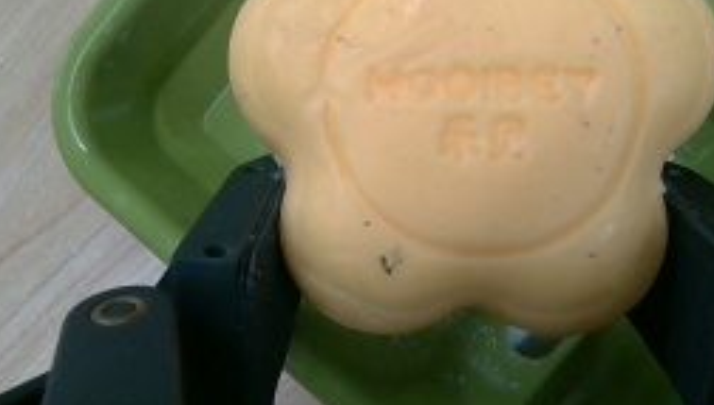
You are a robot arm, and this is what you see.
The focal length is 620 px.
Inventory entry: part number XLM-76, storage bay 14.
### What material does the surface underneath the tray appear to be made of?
The surface appears to be made of light-coloured wood or a wood-effect material.

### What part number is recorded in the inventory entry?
The part number recorded is XLM-76.

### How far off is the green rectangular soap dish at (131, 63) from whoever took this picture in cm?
About 11.5 centimeters.

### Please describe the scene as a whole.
A black gripper has its fingers on either side of a yellow-orange, flower-shaped object that resembles a bar of soap and bears embossed lettering within a circular outline. Beneath it is a glossy green tray with rounded corners, resting on a pale surface with a wood grain. A few small dark specks are visible on the yellow-orange object.

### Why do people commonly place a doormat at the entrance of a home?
People commonly place a doormat there so that dirt and moisture may be wiped from shoes before entering.

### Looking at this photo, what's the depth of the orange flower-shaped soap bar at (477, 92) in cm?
About 6.2 centimeters.

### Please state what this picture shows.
The picture shows a scalloped, yellow-orange object resembling a bar of soap, positioned between two black gripper fingers above a green tray.

